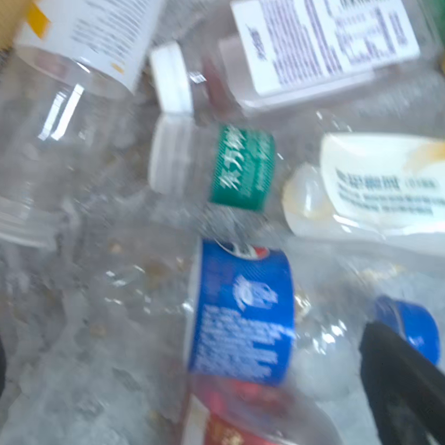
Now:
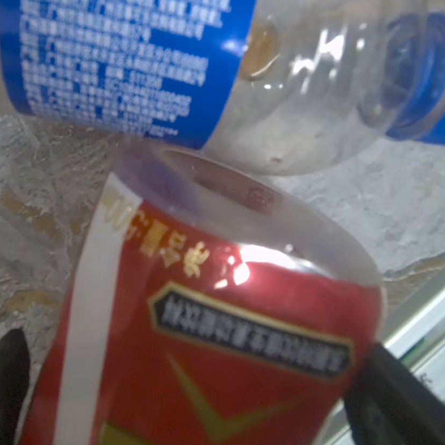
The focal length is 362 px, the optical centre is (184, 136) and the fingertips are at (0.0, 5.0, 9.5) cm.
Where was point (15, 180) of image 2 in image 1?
[158, 399]
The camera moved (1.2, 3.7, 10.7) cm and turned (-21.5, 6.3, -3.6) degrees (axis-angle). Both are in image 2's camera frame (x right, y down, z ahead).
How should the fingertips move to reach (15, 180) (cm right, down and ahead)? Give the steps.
In image 1: (158, 399)
Lens distortion: small
Corrected for the turn = (158, 399) rotated by (21.5, -6.3, 3.6) degrees = (115, 229)
Parallax in x = 115 - 15 = 100 px
Pixels from centre = 115 - 184 = -69 px
Depth = (focal length · move right - pixels from centre · move ahead) / parallax = (362 · 1.2 - (-69) · 10.7) / 100 = (434.4 - (-738.3)) / 100 = 1172.7 / 100 = 11.7 cm
Right of the camera = (x - centre x) · depth / focal length = (15 - 184) · 11.7 / 362 = -5.5 cm
Down from the camera = (y - centre y) · depth / focal length = (180 - 136) · 11.7 / 362 = 1.4 cm
From the fingertips = (right, down, depth) - fingertips = (-5.5, 1.4, 11.7) - (0.0, 5.0, 9.5) = (-5.5, -3.6, 2.2) cm
Is that point where the fingertips would close? no
